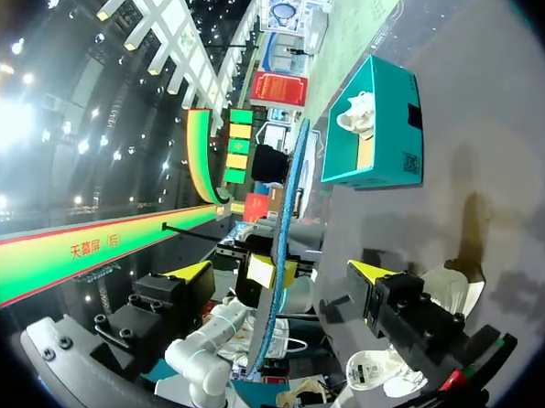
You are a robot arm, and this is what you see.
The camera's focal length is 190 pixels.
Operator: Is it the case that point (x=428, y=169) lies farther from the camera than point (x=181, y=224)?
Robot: No.
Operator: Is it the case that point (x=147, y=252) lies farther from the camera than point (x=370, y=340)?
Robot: Yes.
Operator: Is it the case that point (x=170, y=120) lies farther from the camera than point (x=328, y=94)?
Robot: Yes.
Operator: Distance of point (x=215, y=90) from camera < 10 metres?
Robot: Yes.
